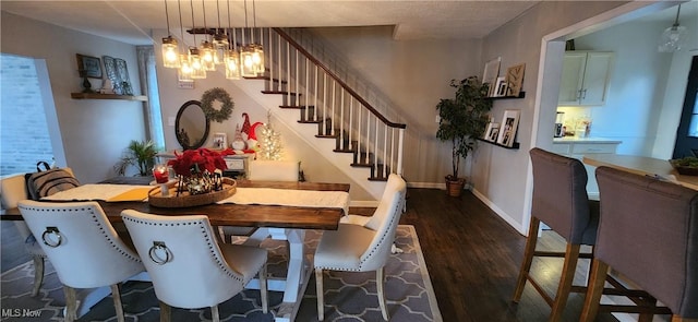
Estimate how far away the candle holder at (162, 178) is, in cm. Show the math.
Endpoints: (161, 163), (163, 195)
Actual size ≈ 21.0 cm
Size in the image = √((163 - 161)² + (195 - 163)²) = 32 px
Focal length ≈ 310 px
Depth = focal length × actual size / size in the image = 310 × 21.0 / 32 = 203.4 cm
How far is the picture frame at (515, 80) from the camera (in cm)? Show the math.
Endpoints: (519, 63), (514, 97)
Actual size ≈ 39.0 cm
Size in the image = √((519 - 514)² + (97 - 63)²) = 34 px
Depth = focal length × actual size / size in the image = 310 × 39.0 / 34 = 355.6 cm
